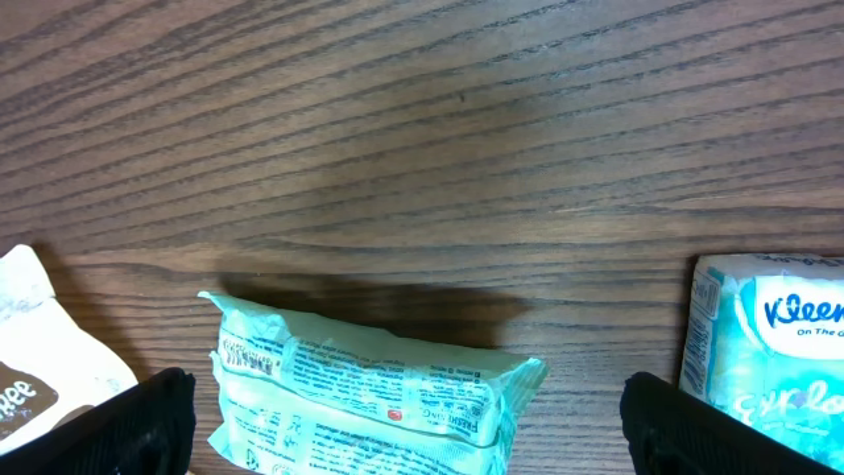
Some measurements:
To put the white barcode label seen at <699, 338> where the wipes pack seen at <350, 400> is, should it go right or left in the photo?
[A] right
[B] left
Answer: B
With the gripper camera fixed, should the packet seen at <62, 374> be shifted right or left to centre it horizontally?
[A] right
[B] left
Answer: A
